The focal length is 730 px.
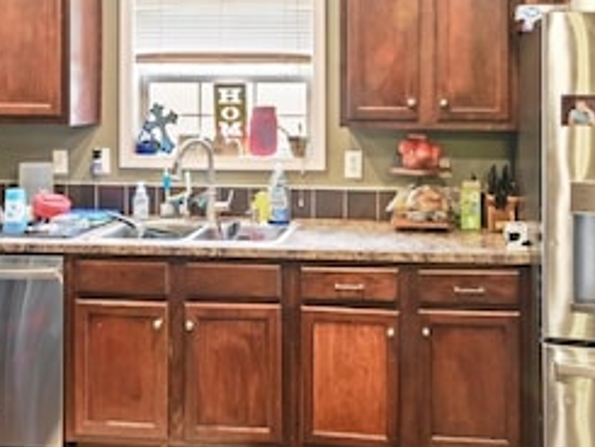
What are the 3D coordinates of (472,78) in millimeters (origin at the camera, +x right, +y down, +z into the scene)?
(794, -657, 3209)

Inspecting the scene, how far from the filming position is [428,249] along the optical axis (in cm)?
296

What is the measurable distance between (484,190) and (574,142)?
1.09 m

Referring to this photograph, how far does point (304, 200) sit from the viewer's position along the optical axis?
3709 mm

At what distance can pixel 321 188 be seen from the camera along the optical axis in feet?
12.1

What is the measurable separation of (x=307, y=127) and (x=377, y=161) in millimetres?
396

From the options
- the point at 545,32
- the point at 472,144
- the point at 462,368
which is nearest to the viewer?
the point at 545,32

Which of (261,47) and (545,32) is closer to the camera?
(545,32)

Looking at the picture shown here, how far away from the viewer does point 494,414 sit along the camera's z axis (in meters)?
2.96

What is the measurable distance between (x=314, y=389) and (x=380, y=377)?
27 centimetres

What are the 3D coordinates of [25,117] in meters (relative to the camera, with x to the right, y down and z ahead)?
(-1.28, -0.52, 3.56)

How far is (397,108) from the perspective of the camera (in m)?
3.31

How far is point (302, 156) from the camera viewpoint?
3708mm

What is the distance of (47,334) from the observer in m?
3.23

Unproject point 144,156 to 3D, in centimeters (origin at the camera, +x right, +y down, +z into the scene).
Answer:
(-78, -36, 384)

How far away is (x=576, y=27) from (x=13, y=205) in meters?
2.53

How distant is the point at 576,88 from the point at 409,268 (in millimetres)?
986

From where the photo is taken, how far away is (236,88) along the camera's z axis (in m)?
3.76

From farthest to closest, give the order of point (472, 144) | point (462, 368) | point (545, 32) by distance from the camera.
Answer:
point (472, 144), point (462, 368), point (545, 32)

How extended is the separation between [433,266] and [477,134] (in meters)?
0.89

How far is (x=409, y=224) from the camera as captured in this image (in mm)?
3344

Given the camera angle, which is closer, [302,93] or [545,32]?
[545,32]
